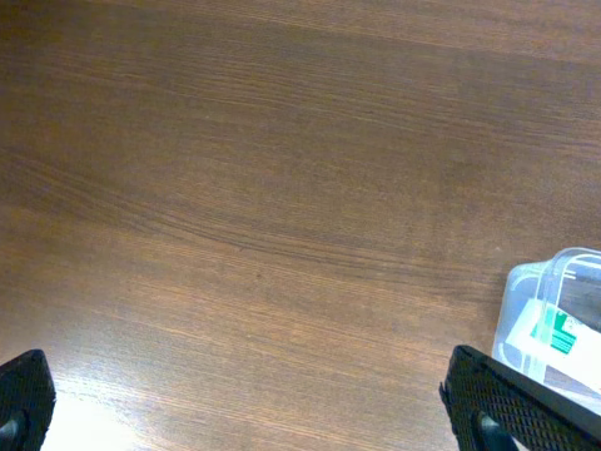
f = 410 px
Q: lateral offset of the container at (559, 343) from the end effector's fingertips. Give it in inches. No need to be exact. 11 right
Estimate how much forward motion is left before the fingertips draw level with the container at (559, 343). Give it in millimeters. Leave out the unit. 217
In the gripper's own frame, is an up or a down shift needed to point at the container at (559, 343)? down
